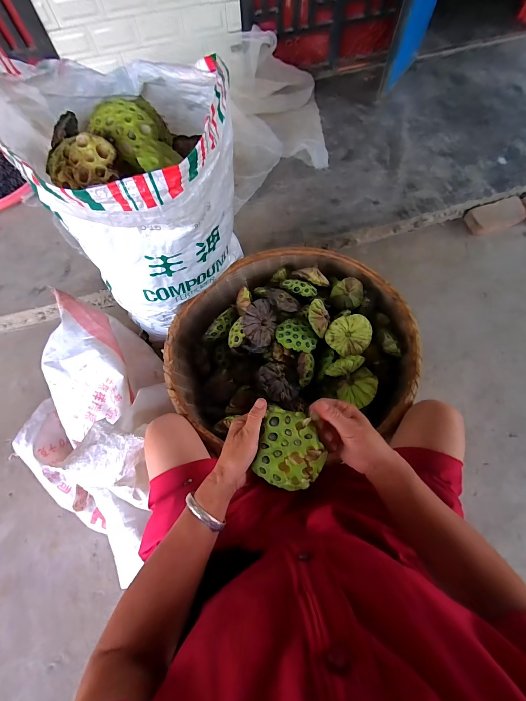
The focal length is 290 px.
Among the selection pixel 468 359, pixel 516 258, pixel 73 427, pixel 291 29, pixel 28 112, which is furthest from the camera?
pixel 291 29

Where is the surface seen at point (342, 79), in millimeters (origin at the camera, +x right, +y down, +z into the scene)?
(434, -1477, 1580)

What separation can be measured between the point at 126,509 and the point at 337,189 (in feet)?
4.667

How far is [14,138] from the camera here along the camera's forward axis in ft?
1.534

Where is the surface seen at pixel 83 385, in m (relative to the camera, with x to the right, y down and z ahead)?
(-0.540, 0.106, 0.870)

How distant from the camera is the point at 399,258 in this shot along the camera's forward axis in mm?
1233

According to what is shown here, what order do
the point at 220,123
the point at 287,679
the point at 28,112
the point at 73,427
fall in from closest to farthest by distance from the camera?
1. the point at 287,679
2. the point at 220,123
3. the point at 28,112
4. the point at 73,427

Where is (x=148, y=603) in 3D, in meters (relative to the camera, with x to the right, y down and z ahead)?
(-0.121, 0.267, 0.304)

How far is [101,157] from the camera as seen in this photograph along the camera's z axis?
40.7 cm

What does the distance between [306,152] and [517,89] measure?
1.255 m

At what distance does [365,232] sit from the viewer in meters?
1.221

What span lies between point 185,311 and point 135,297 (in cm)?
13.1

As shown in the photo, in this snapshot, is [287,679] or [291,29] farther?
[291,29]

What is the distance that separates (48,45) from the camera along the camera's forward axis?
125.3 centimetres

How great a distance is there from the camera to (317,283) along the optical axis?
779mm

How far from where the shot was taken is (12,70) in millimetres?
451

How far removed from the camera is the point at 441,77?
1639mm

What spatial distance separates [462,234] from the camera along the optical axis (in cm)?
127.8

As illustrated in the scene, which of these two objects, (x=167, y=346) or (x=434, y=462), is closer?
(x=434, y=462)

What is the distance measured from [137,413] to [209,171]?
0.573m

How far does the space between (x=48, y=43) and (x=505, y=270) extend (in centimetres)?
213.8

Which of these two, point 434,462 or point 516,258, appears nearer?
point 434,462

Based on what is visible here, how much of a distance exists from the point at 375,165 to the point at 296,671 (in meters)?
1.633
